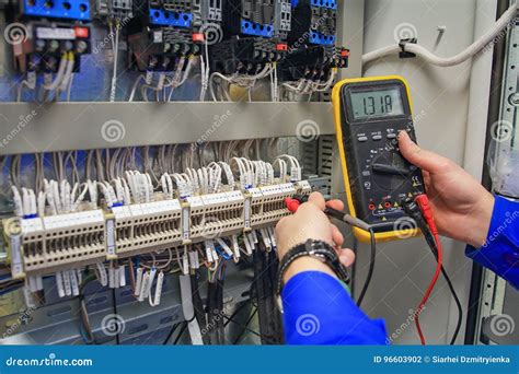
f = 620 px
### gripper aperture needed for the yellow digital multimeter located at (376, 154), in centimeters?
8.7 cm.

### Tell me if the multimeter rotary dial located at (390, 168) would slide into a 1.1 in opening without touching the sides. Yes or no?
No.

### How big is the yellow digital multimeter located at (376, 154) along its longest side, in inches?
7.3 in.

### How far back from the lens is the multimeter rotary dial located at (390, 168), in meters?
0.698 m.

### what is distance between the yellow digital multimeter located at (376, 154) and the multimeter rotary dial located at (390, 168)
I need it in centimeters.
2.3 cm.

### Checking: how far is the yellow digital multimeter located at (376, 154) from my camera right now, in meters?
0.702 m.

